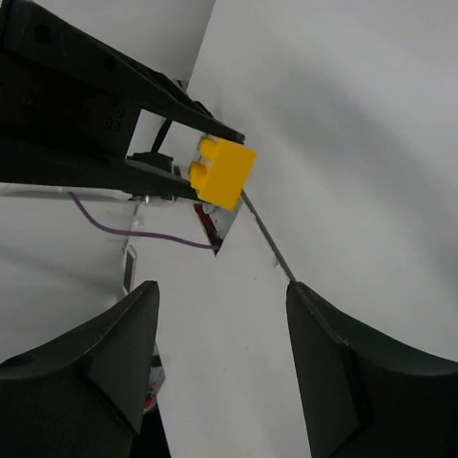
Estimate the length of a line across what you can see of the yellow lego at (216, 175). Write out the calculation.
Real size ≈ 3.2 cm
Edge pixels: (207, 201), (230, 141)
Size in pixels = √((230 − 207)² + (201 − 141)²) = 64 px
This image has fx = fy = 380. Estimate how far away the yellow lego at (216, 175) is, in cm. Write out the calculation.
Depth = focal length × real size / size in pixels = 380 × 3.2 / 64 = 19.0 cm
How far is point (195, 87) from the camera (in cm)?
78.2
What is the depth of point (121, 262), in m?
1.215
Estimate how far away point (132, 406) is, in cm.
10.4
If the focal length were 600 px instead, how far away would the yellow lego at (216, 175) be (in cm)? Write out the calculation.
Depth = focal length × real size / size in pixels = 600 × 3.2 / 64 = 30.0 cm
